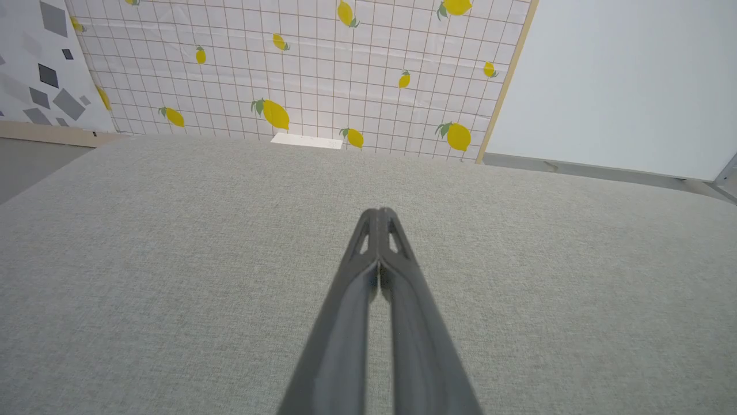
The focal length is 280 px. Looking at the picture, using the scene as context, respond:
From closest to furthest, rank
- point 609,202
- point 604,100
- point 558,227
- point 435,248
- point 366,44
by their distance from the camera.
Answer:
point 435,248 → point 558,227 → point 609,202 → point 366,44 → point 604,100

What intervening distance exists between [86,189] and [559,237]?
52.9 centimetres

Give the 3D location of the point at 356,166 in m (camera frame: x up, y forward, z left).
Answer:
(0.042, 0.389, 0.015)

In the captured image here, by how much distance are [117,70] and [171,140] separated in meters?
0.74

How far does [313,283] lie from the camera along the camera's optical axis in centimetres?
22.7

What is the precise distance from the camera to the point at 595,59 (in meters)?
0.94

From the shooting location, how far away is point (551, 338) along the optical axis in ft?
0.68

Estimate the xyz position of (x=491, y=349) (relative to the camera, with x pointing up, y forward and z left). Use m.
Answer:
(-0.108, 0.197, -0.088)

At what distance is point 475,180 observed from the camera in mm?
391

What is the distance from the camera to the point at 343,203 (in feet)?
1.04

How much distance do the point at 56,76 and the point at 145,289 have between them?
1193 mm

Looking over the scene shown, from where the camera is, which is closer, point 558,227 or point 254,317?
point 254,317

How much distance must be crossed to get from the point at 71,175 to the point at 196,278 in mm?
266

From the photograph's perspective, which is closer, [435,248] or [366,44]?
[435,248]

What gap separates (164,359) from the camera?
172mm

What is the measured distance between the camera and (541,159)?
117.8 cm

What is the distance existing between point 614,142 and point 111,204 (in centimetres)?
153.7

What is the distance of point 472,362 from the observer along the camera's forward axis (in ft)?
0.62

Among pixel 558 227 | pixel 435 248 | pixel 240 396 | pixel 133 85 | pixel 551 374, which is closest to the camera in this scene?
pixel 240 396

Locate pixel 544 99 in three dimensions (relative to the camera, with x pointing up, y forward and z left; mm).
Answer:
(361, 1034, -658)

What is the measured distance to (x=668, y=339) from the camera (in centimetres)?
21.1

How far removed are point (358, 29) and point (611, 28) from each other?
84.1cm
